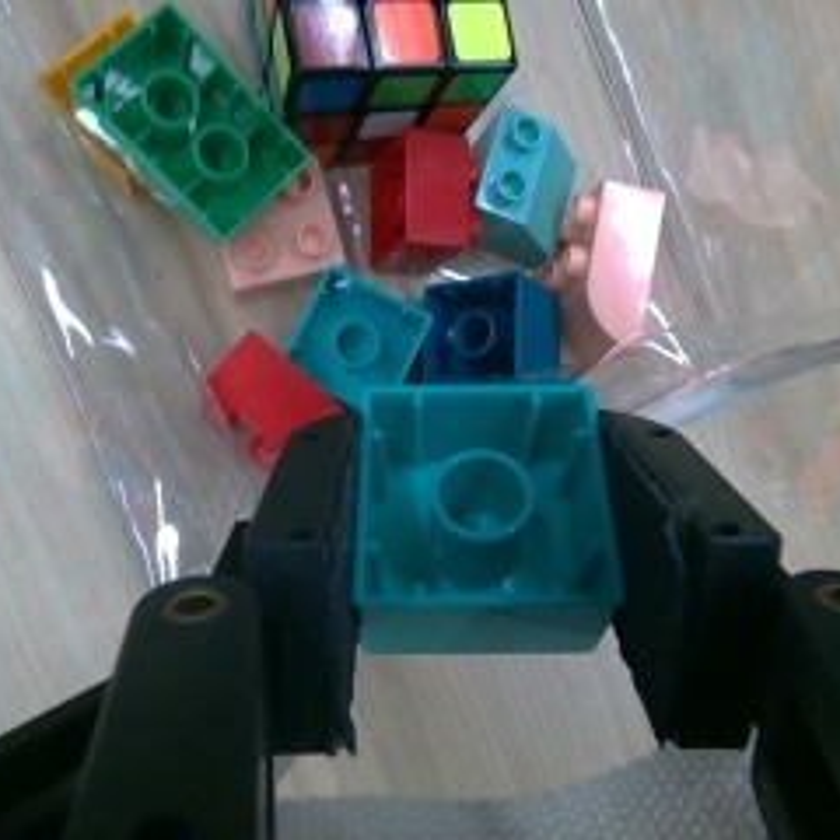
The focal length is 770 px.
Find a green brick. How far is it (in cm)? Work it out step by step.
Position in the image: (194, 113)
Edges: (136, 173), (240, 74)
Span in the image = √((240 - 136)² + (173 - 74)²) = 144 px
True span ≈ 3.4 cm
Depth = focal length × true span / span in the image = 770 × 3.4 / 144 = 18.2 cm
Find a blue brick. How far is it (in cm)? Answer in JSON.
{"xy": [491, 323], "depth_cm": 21.2}
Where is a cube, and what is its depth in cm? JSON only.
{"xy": [383, 54], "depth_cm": 17.4}
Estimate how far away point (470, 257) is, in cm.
23.6
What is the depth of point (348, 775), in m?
0.224
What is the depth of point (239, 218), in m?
0.182
